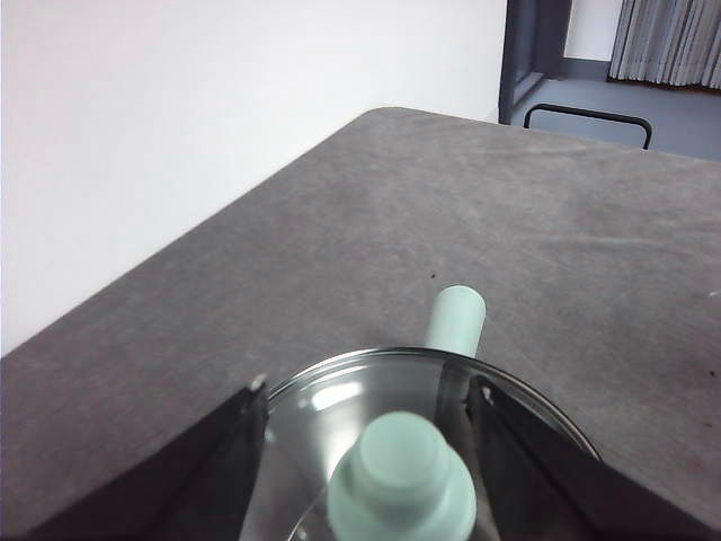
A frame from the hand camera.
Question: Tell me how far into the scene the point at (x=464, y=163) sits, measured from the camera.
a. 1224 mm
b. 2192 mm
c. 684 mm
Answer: c. 684 mm

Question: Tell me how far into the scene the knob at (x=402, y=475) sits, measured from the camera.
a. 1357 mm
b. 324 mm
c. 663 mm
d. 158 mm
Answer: d. 158 mm

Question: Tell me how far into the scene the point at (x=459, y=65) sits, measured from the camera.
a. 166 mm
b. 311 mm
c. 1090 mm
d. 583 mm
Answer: c. 1090 mm

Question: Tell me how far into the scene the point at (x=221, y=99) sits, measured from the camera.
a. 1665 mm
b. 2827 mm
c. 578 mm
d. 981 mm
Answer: c. 578 mm

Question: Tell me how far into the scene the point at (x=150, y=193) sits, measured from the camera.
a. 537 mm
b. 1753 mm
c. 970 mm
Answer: a. 537 mm

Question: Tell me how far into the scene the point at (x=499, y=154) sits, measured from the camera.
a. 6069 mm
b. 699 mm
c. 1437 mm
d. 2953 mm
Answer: b. 699 mm

